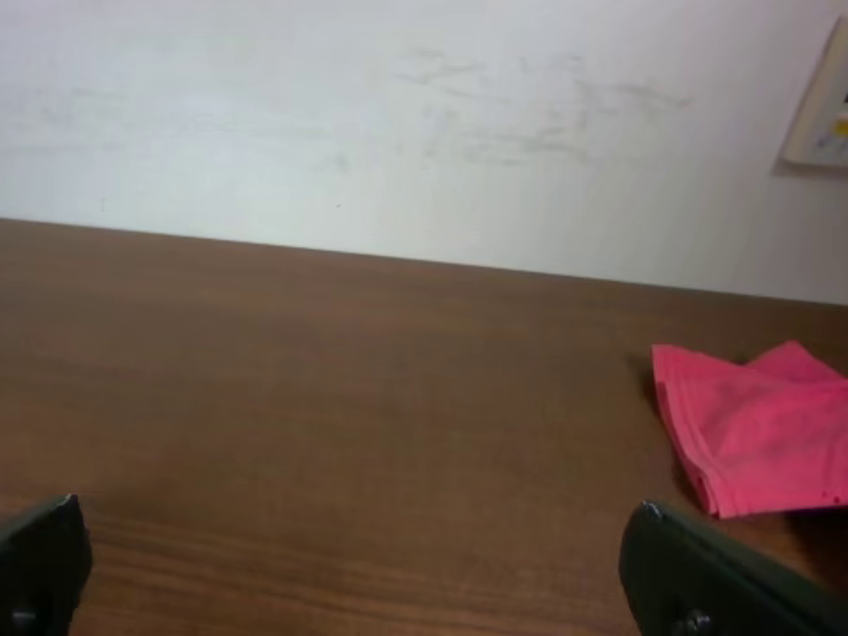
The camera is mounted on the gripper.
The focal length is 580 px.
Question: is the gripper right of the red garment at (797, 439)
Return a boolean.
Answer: false

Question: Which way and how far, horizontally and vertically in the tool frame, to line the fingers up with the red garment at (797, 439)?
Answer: right 26.4 centimetres, then down 13.7 centimetres

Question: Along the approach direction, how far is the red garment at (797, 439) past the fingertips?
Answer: 20.9 centimetres

